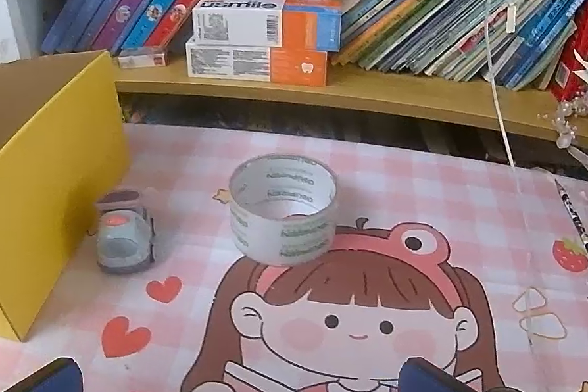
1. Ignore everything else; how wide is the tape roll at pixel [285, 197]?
7.4 cm
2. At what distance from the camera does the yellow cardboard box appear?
29.2 cm
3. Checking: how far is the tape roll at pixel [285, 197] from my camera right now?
41.0 cm
